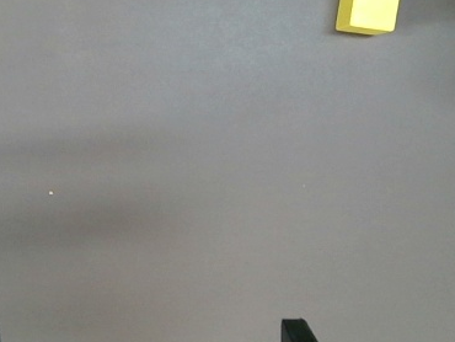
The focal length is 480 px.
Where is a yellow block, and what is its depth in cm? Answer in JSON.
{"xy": [368, 0], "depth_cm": 50.3}
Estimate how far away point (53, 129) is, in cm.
57.6
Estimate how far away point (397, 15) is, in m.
0.553
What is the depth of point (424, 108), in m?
0.569
